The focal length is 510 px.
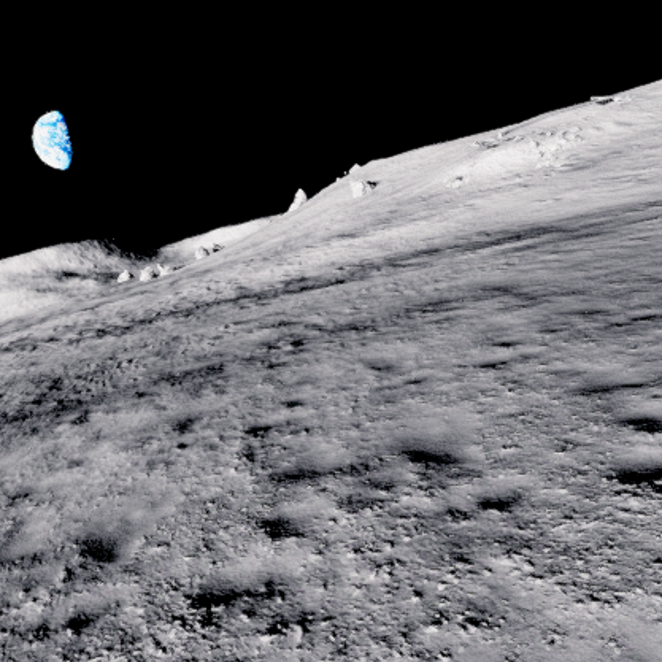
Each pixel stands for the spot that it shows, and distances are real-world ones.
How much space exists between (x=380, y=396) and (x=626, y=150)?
42292 mm

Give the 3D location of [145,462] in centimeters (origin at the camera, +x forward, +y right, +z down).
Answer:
(846, -307, 222)

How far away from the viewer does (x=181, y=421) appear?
33.3ft

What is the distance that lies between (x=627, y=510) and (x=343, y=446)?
371 cm

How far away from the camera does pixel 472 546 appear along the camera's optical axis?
4139 millimetres

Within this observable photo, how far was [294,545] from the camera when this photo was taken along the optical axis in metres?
4.92

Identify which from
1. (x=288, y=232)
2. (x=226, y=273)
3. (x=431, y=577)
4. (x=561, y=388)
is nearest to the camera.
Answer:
(x=431, y=577)

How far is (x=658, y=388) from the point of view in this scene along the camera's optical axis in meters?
5.99

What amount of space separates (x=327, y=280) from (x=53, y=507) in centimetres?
2120

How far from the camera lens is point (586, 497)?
4336 millimetres

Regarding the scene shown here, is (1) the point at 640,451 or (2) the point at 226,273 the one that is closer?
(1) the point at 640,451

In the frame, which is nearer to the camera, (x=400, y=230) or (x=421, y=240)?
(x=421, y=240)

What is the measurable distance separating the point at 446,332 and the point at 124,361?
13.4 m

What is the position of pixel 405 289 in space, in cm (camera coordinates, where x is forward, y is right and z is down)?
(1820, 270, -139)

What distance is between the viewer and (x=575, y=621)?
3.12 m

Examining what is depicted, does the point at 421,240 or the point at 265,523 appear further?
the point at 421,240

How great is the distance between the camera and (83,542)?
6.29 meters

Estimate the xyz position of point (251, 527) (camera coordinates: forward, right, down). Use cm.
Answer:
(548, -87, 219)

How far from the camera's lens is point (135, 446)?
30.9 feet

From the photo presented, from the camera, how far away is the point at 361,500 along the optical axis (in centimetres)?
539

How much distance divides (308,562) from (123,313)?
42.1m

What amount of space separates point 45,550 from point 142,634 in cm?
287

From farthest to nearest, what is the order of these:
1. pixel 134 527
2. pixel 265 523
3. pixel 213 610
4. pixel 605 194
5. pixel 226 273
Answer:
pixel 226 273
pixel 605 194
pixel 134 527
pixel 265 523
pixel 213 610
